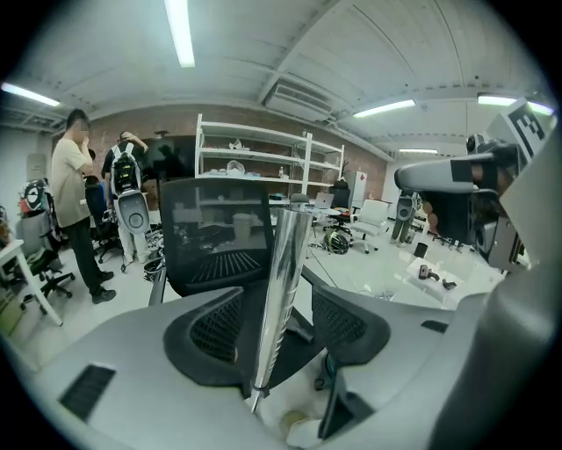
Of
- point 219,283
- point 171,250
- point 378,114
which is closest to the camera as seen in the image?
point 171,250

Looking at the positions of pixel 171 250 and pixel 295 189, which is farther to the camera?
pixel 295 189

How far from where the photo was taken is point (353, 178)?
3.558 metres

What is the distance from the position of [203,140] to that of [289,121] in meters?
2.043

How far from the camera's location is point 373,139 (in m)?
3.711

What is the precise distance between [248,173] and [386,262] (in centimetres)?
288.5

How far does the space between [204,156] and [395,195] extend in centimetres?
709.6

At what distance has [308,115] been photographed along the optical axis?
2.617 metres

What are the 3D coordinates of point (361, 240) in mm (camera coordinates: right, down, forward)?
(1619, 349, 2434)

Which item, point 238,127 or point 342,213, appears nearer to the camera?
point 238,127

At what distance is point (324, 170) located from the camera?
3.629m

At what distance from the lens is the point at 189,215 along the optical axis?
19.32 inches

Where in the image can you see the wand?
[287, 263]

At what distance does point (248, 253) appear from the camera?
615 millimetres

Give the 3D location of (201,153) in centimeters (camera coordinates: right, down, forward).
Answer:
(-145.2, -128.0, 207.6)

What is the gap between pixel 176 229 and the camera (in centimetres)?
45.3

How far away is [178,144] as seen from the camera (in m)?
1.747

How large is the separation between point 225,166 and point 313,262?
8.115ft
